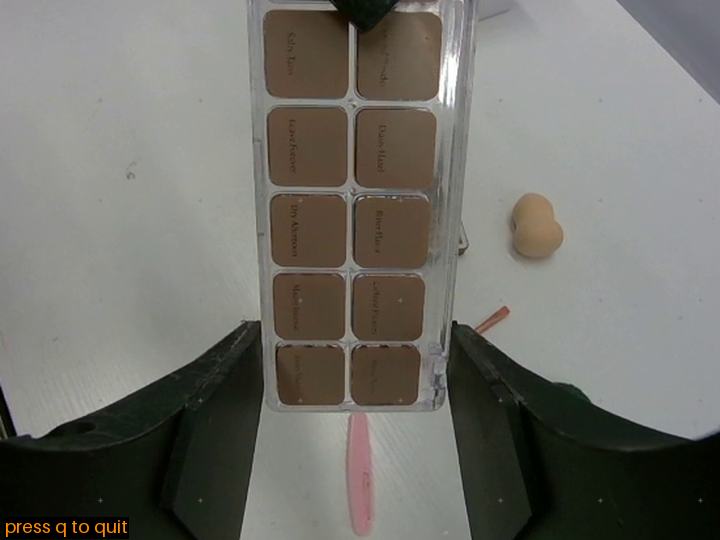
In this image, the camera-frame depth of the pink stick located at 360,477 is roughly 0.349 metres.
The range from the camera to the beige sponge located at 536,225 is 0.409 metres.
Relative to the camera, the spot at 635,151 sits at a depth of 0.494 metres.
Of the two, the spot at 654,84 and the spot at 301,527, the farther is the spot at 654,84.
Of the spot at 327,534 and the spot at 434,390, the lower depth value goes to the spot at 434,390.
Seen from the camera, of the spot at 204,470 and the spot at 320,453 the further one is the spot at 320,453.
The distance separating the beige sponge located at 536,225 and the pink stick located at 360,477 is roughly 0.233 metres.
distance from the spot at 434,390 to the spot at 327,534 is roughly 0.238 metres
